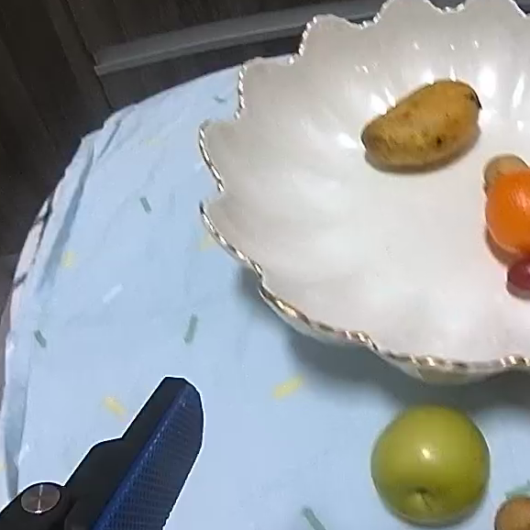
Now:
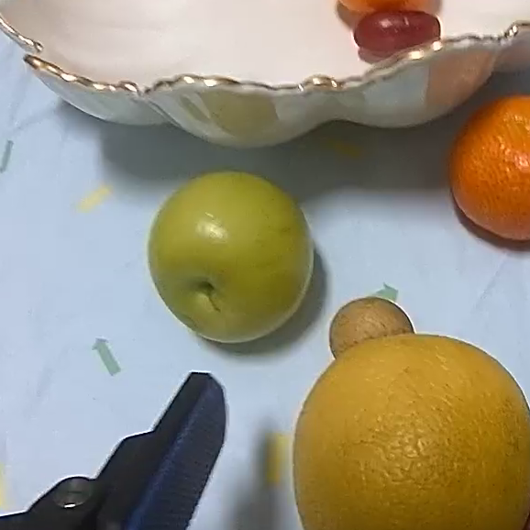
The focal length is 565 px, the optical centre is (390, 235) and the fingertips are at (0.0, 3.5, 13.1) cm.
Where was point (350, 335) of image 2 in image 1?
[513, 525]
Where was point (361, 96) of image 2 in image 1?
out of view
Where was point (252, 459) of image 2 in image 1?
out of view
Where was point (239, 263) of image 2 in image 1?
[448, 479]
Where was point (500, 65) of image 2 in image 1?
out of view
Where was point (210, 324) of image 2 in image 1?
[418, 513]
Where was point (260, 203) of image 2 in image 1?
[462, 438]
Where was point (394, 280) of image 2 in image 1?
out of view
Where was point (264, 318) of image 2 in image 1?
[455, 510]
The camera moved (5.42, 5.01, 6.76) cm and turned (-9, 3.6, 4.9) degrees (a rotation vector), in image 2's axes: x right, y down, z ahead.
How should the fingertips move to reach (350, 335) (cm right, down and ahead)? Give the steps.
In image 1: (513, 525)
Lens distortion: too large to triangulate
Depth by eye ≈ 14.5 cm
Right of the camera = (x - centre x) × depth / focal length = (350 - 390) × 14.5 / 565 = -1.0 cm
Down from the camera = (y - centre y) × depth / focal length = (335 - 235) × 14.5 / 565 = 2.6 cm
From the fingertips = (right, down, depth) - fingertips = (-1.0, 2.6, 14.5) - (0.0, 3.5, 13.1) = (-1.0, -0.9, 1.4) cm
Between the fingers? no
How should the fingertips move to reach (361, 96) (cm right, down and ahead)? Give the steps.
In image 1: out of view, so can't triangulate
Depth by eye ≈ 14.7 cm
Right of the camera = (x - centre x) × depth / focal length = (361 - 390) × 14.7 / 565 = -0.8 cm
Down from the camera = (y - centre y) × depth / focal length = (96 - 235) × 14.7 / 565 = -3.6 cm
From the fingertips = (right, down, depth) - fingertips = (-0.8, -3.6, 14.7) - (0.0, 3.5, 13.1) = (-0.8, -7.1, 1.6) cm
Between the fingers? no
